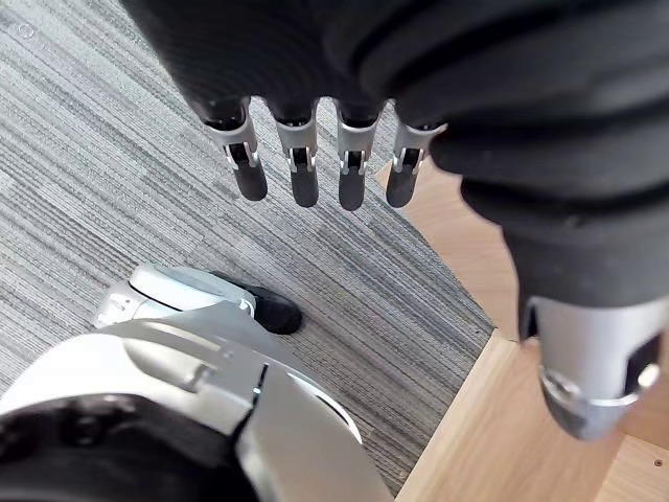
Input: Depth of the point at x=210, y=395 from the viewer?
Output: That's 88 mm.
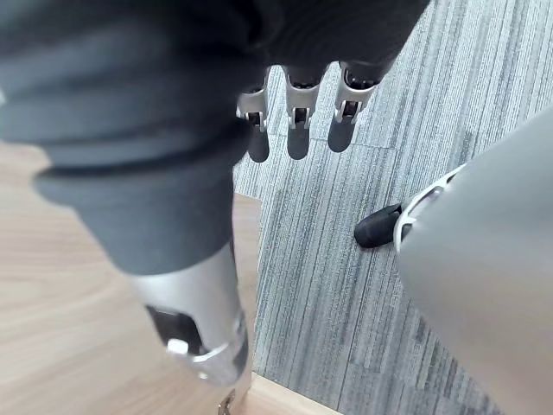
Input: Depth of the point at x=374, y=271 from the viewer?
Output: That's 569 mm.
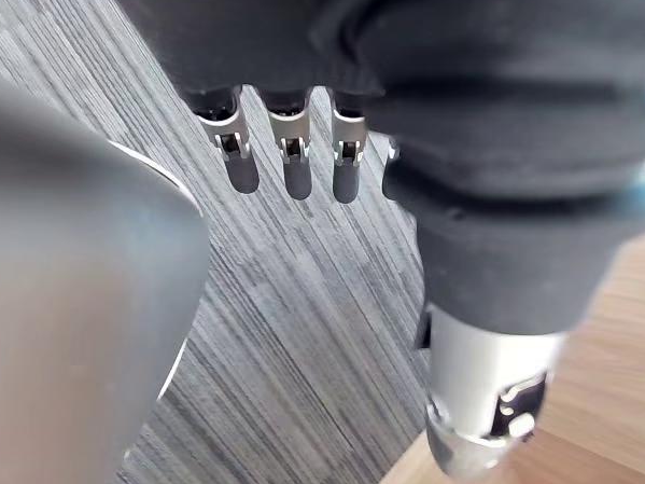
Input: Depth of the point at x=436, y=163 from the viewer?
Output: That's 51 mm.
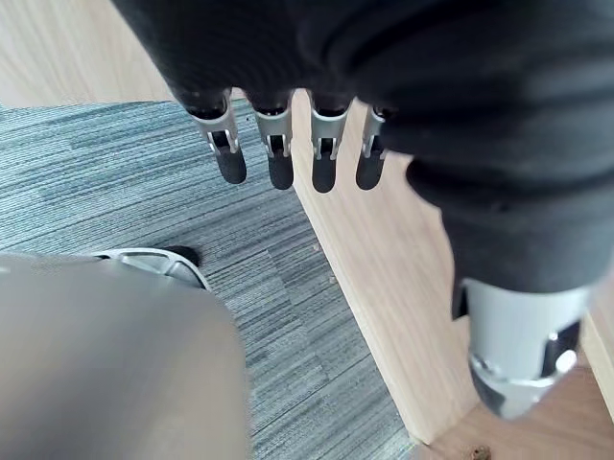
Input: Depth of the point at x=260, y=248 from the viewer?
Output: That's 609 mm.
